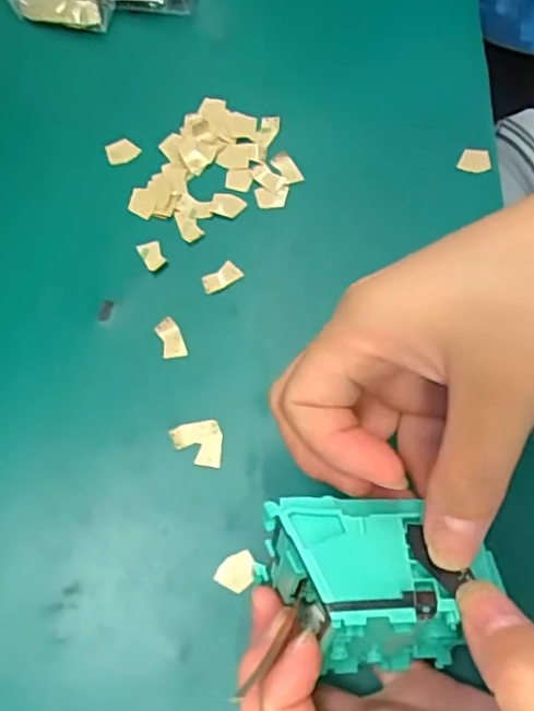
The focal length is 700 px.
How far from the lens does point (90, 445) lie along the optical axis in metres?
0.32

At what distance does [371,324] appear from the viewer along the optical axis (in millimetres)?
214

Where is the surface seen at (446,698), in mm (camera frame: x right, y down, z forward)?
(65, 125, 258)

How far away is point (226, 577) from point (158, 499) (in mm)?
45

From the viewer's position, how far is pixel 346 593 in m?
0.21

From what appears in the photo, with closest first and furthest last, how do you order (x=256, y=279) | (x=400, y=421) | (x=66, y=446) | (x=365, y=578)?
(x=365, y=578)
(x=400, y=421)
(x=66, y=446)
(x=256, y=279)

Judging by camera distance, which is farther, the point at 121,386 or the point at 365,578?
the point at 121,386

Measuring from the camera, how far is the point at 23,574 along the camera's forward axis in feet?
0.98

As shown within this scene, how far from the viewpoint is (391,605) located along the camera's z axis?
0.21 metres

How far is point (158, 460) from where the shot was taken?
12.57 inches

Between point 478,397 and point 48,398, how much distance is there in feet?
0.68

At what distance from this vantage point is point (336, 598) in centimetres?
21.0

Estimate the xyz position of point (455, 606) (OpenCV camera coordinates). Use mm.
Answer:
(56, 75, 211)

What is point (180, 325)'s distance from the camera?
34.3 centimetres

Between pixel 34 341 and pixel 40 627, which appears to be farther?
pixel 34 341

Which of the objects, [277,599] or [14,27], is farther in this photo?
[14,27]

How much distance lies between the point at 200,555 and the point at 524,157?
46.33 inches

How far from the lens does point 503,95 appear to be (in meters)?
0.68

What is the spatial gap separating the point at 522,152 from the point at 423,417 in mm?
1156

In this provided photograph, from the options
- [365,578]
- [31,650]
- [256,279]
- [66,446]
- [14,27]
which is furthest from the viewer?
[14,27]

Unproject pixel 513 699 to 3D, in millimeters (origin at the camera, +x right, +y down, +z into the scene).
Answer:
(65, 91, 187)

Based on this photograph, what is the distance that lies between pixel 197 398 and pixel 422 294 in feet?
0.49

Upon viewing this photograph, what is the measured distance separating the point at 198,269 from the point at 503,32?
1.343 feet
